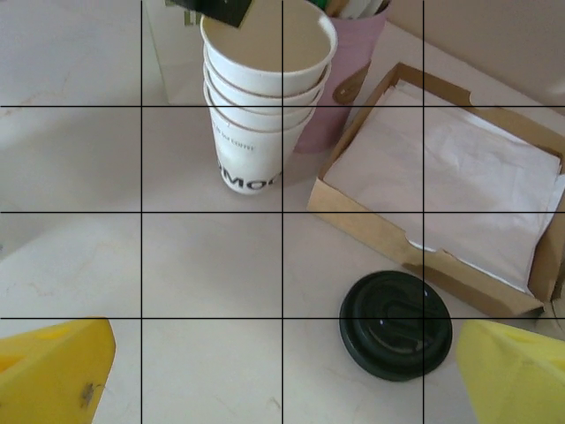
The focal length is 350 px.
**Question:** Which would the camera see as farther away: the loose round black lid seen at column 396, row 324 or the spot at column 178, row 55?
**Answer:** spot at column 178, row 55

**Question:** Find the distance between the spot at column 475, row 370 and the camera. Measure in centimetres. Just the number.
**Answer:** 8.6

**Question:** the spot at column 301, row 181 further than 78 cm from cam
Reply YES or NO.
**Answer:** NO

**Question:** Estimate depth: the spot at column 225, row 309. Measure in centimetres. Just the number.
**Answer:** 29.6

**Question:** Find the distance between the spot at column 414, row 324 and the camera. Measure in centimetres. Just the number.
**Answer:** 27.2

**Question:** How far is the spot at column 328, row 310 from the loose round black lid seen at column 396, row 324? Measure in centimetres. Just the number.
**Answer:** 5.9

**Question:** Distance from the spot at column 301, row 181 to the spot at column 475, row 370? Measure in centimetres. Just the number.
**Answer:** 29.7

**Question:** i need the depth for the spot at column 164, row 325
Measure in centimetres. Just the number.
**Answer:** 28.4

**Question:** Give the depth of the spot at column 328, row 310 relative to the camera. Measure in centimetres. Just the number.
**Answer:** 30.5

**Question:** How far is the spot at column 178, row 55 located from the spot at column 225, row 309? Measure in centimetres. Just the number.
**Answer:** 26.2

